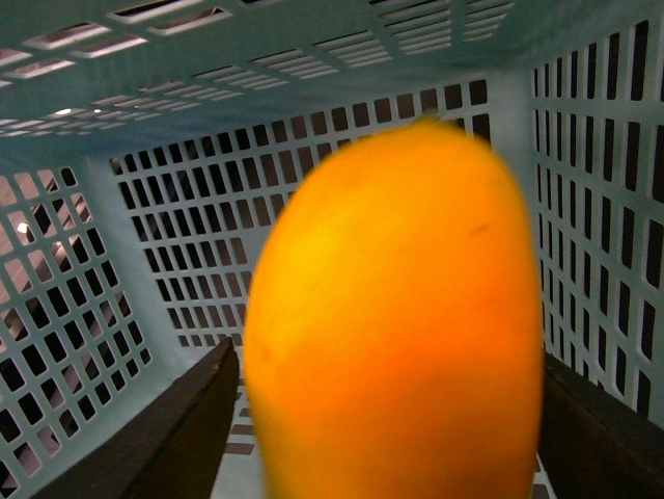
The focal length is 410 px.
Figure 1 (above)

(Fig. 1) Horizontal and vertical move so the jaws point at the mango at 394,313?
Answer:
0.3cm to the right and 2.6cm up
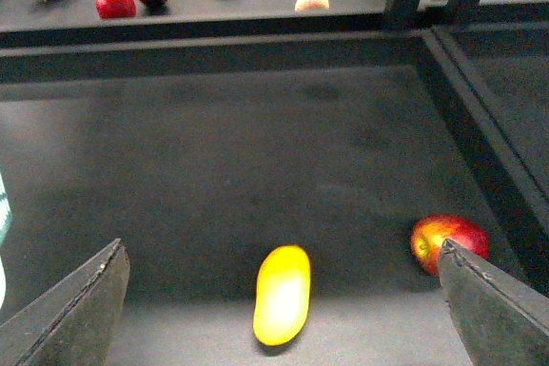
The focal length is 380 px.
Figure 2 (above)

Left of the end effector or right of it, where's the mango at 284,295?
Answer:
right
